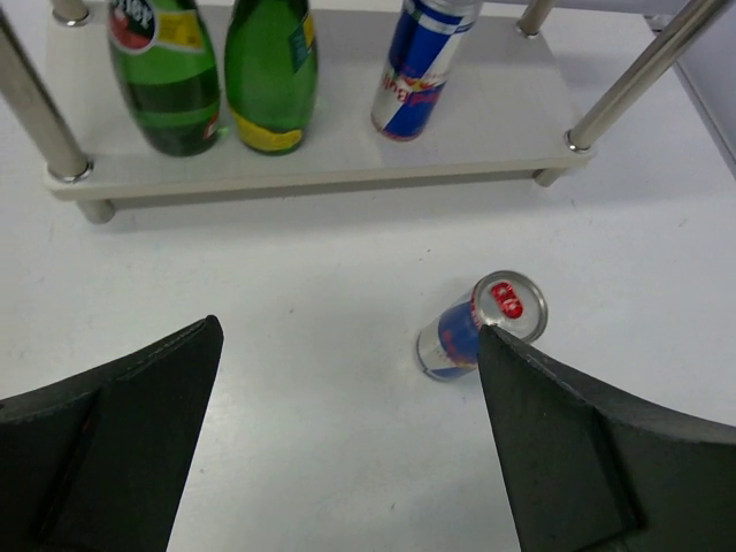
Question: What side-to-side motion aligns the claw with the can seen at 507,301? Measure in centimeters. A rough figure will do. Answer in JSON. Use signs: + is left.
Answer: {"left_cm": -10}

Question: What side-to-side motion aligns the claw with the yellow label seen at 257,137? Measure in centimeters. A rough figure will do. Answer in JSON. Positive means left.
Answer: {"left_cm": 8}

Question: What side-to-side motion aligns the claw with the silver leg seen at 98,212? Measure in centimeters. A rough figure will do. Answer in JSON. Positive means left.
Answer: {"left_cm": 22}

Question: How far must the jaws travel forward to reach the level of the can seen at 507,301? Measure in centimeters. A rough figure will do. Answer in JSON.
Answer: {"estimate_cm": 9}

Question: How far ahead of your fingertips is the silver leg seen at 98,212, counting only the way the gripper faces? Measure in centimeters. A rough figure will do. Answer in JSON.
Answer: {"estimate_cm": 20}

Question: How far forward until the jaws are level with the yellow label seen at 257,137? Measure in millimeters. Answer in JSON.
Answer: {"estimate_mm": 222}

